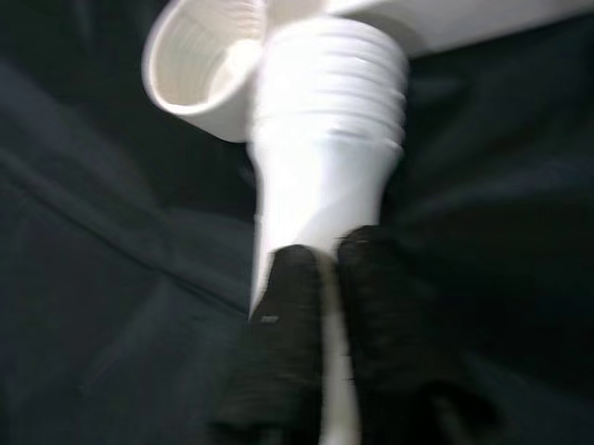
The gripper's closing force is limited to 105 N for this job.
<question>Can you tell how far pixel column 176, row 270 is from the camera? Give it in inches. Roughly is fine.</question>
<answer>6</answer>
<question>Give me the depth of the leg @ column 326, row 139. Give it in inches. Roughly is fine.</question>
<answer>4</answer>
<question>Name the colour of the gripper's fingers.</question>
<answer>Black</answer>
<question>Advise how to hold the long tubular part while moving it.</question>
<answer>Grip it firmly and keep it aligned</answer>
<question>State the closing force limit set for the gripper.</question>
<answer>The closing force limit is 105 N.</answer>
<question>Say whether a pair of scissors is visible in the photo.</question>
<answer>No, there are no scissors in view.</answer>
<question>Of pixel column 66, row 255 and the open corner socket @ column 200, row 55, is the latter farther from the camera?</question>
<answer>nope</answer>
